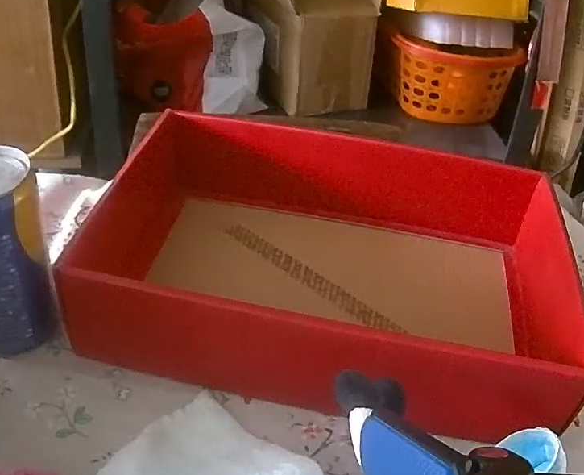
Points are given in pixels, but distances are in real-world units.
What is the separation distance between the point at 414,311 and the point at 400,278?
0.03 m

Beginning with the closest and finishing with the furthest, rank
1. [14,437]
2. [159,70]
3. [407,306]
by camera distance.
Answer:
[14,437] < [407,306] < [159,70]

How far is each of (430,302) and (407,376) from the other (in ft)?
0.37

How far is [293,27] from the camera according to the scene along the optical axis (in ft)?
2.45

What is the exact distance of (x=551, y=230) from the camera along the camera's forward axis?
363mm

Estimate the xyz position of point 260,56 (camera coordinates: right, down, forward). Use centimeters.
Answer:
(-3.6, -24.2, 78.7)

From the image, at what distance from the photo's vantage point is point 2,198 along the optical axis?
0.843ft

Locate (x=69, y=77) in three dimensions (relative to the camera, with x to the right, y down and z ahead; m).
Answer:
(-0.262, -0.197, 0.678)

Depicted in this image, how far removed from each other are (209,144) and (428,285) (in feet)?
0.60

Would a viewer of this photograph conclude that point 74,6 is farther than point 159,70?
No

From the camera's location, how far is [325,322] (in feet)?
0.90

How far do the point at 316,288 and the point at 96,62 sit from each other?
42.8 cm

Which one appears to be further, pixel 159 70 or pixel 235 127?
pixel 159 70

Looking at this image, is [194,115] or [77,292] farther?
[194,115]

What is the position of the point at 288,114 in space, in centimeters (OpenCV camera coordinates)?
(-0.1, -17.2, 83.4)

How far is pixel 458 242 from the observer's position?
43.4 centimetres

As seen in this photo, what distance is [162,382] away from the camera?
317mm

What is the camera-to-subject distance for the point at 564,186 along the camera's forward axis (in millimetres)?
822

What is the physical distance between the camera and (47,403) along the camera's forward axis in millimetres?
294

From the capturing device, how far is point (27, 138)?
69.6cm

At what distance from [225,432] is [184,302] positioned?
0.07m

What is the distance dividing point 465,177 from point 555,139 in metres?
0.46

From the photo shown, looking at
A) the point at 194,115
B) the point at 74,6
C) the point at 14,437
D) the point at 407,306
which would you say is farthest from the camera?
the point at 74,6
